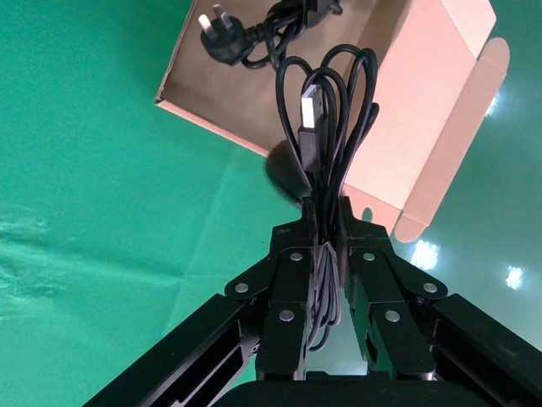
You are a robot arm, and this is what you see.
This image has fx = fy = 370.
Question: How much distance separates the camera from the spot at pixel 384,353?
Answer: Close to 7.7 cm.

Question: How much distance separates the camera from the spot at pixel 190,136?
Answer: Close to 38.6 cm.

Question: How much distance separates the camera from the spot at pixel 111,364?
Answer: Close to 42.8 cm.

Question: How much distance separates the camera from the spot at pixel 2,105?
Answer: Close to 33.0 cm.

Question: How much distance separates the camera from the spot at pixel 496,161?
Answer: Close to 53.7 cm.

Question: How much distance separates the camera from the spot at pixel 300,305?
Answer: Close to 9.1 cm.

